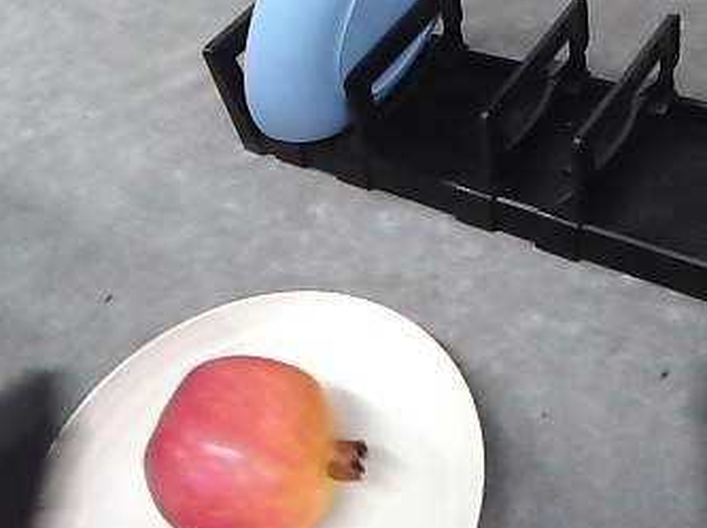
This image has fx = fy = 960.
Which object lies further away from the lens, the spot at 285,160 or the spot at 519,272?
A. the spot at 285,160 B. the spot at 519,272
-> A
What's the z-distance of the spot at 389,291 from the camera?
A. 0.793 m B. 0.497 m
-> B
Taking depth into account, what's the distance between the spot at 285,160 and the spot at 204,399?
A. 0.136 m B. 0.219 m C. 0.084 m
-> B
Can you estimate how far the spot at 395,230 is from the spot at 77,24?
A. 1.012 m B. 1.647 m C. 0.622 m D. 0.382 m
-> D
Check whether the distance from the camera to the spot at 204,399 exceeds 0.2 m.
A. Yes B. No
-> A
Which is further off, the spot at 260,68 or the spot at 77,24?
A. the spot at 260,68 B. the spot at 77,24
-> B
